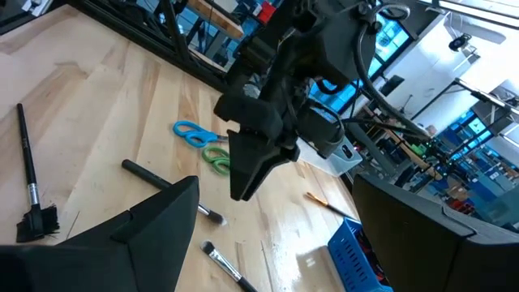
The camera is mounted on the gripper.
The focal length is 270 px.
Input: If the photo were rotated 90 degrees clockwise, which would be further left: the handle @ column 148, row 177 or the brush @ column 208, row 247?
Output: The brush.
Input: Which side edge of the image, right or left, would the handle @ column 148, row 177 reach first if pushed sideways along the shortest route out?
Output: Left.
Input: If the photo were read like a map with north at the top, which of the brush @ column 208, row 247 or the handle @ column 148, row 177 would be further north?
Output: The handle.
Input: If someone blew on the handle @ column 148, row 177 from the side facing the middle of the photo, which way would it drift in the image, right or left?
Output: Left.
